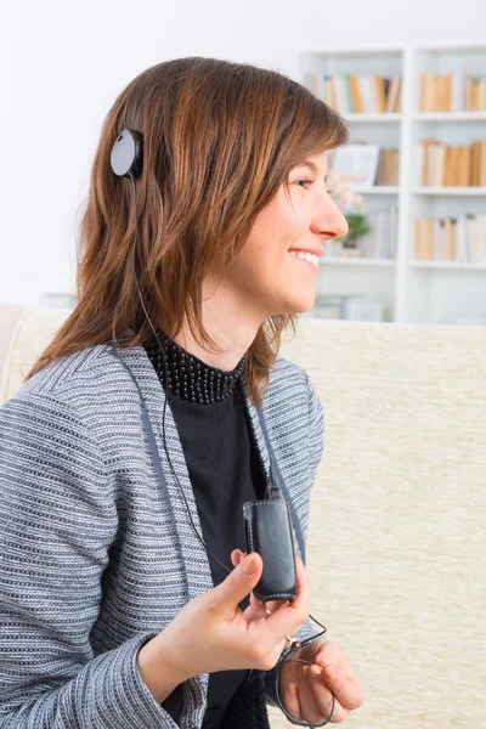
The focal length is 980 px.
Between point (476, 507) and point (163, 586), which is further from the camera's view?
point (476, 507)

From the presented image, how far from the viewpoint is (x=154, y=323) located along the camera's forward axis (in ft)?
3.47

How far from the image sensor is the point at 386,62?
19.4ft

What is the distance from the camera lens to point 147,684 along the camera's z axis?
87 centimetres

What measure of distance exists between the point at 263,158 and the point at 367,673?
74cm

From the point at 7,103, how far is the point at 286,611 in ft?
16.4

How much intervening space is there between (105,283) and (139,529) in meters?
0.27

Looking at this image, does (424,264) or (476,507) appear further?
(424,264)

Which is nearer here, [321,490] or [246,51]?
[321,490]

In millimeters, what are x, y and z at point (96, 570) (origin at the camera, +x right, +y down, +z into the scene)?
(-144, 203, 964)

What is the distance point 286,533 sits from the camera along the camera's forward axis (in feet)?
2.68

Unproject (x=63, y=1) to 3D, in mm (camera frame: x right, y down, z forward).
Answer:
(-1042, -2110, 5699)

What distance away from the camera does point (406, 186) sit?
5609 mm

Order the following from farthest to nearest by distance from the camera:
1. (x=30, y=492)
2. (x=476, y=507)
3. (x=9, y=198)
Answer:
(x=9, y=198), (x=476, y=507), (x=30, y=492)

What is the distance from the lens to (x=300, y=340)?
1.44 metres

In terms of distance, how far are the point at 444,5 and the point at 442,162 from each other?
1097 millimetres

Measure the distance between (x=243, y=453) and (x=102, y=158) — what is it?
1.24ft

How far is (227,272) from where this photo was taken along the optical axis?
1062 mm

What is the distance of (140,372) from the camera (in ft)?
3.42

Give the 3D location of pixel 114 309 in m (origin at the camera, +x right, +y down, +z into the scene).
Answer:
(-0.14, -0.06, 1.06)

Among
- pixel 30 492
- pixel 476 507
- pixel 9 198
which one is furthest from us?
pixel 9 198

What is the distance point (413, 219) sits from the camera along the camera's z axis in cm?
571

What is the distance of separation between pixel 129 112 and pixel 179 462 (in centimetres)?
39
